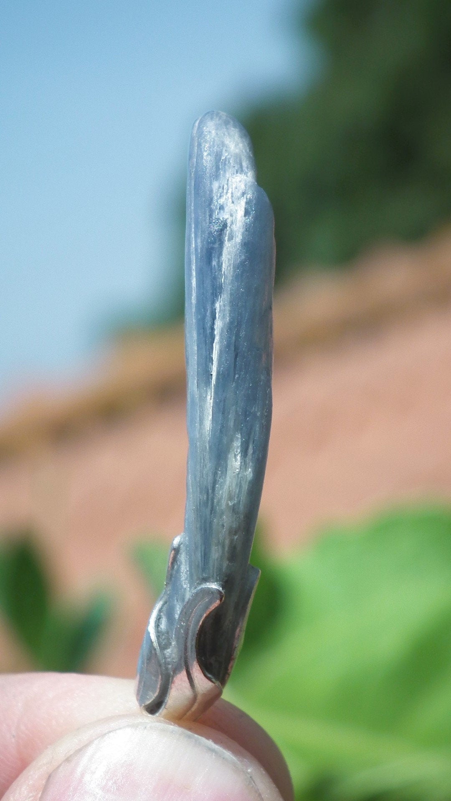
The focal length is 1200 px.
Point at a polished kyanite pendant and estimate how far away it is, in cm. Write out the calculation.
Location: (214, 424)
Endpoints: (195, 717), (238, 126)
Apparent span = √((238 - 195)² + (717 - 126)²) = 593 px
Physical span ≈ 4.5 cm
Depth = focal length · physical span / apparent span = 1200 · 4.5 / 593 = 9.1 cm
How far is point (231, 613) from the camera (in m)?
0.091
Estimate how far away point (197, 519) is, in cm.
9.1
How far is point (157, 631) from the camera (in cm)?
9.3
